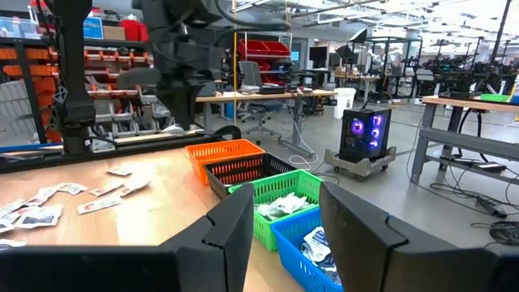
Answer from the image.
[request] Describe the move, relative to the hand, that would put the fingertips at the blue bin @ (290, 229).
1. left: 2.7 cm; down: 15.6 cm; forward: 17.6 cm
2. right: 2.7 cm; down: 15.6 cm; forward: 17.6 cm
3. left: 2.7 cm; up: 15.6 cm; forward: 17.6 cm
4. right: 2.7 cm; up: 15.6 cm; forward: 17.6 cm
[reply] 2. right: 2.7 cm; down: 15.6 cm; forward: 17.6 cm
